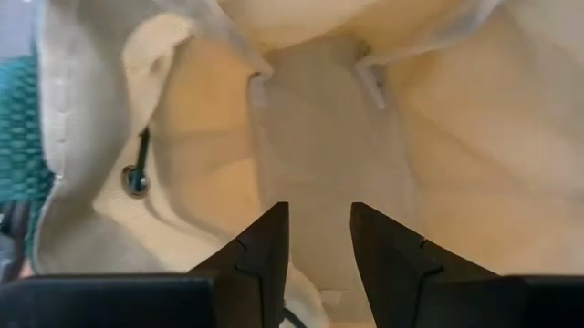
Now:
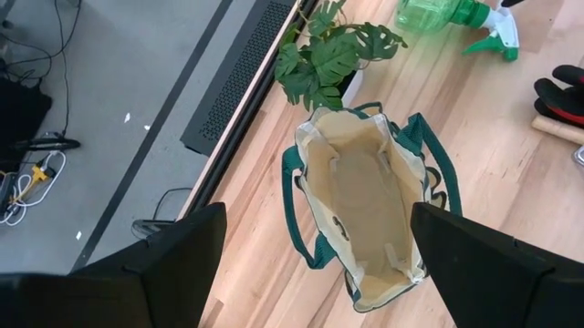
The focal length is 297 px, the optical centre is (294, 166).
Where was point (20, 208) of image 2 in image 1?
out of view
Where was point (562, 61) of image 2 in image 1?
out of view
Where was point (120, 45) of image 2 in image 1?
out of view
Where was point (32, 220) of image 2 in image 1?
out of view
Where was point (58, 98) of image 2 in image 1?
out of view
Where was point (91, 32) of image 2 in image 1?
out of view
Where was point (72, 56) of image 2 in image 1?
out of view
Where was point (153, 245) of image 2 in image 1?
on the gripper
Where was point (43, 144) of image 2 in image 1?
out of view
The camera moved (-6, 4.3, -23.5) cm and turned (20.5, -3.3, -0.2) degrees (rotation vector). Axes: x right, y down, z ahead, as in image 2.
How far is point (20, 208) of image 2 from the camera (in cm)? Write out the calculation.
Same point in image 1: out of view, so can't triangulate
Estimated depth ≈ 184.6 cm
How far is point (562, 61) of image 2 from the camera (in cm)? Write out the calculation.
Same point in image 1: out of view, so can't triangulate
Estimated depth ≈ 38.7 cm
